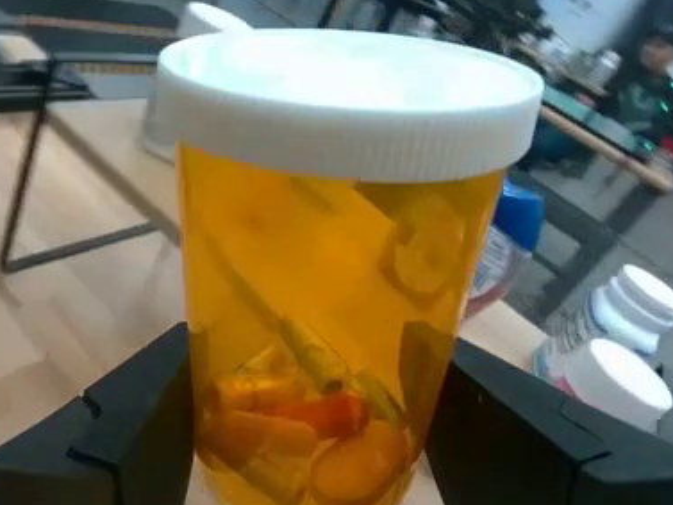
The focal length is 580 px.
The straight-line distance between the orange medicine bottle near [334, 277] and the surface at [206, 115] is 0.024 m.
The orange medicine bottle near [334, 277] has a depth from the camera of 0.070 m.
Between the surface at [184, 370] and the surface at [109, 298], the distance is 0.406 m.
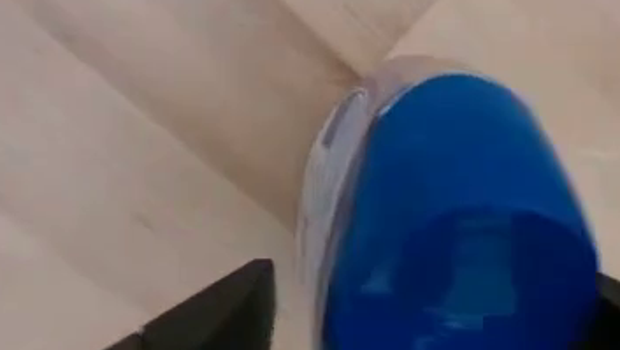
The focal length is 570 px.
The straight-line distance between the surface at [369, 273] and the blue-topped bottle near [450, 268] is 0.012 m.
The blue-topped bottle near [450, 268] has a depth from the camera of 0.079 m.
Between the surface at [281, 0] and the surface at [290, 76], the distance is 0.020 m.
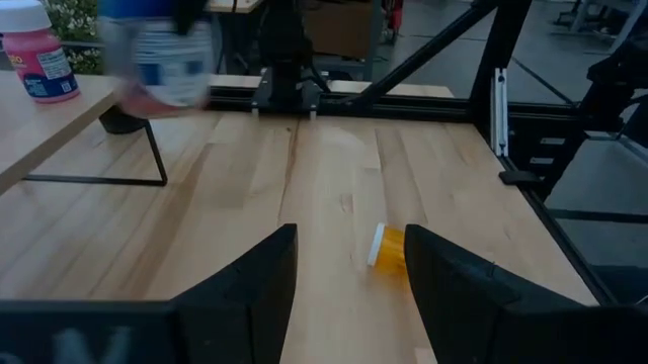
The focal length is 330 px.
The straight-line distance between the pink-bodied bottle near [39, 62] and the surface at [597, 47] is 5.620 m.
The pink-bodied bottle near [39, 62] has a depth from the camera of 0.274 m.
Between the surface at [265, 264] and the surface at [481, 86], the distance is 0.629 m.
